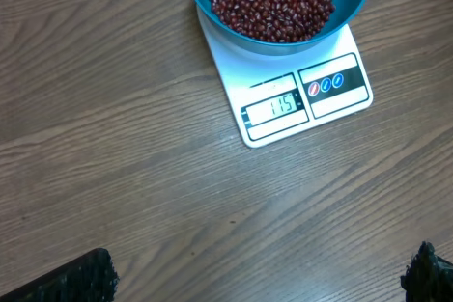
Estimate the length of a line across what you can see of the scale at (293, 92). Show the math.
Actual size ≈ 15.0 cm
Opposite edges: (223, 80), (350, 33)
Apparent size = sqrt((350 - 223)^2 + (80 - 33)^2) = 135 px
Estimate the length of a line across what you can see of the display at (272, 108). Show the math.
Actual size ≈ 5.2 cm
Opposite edges: (250, 116), (295, 100)
Apparent size = sqrt((295 - 250)^2 + (116 - 100)^2) = 48 px
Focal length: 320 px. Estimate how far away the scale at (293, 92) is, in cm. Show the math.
Distance = focal length * actual size / apparent size = 320 * 15.0 / 135 = 35.6 cm
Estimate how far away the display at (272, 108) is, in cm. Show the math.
Distance = focal length * actual size / apparent size = 320 * 5.2 / 48 = 34.7 cm
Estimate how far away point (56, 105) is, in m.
0.335
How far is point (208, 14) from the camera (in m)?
0.251
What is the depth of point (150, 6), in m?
0.354
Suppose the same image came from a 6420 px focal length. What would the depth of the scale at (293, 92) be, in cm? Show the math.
Distance = focal length * actual size / apparent size = 6420 * 15.0 / 135 = 713.3 cm
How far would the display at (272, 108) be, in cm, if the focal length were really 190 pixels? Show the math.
Distance = focal length * actual size / apparent size = 190 * 5.2 / 48 = 20.6 cm
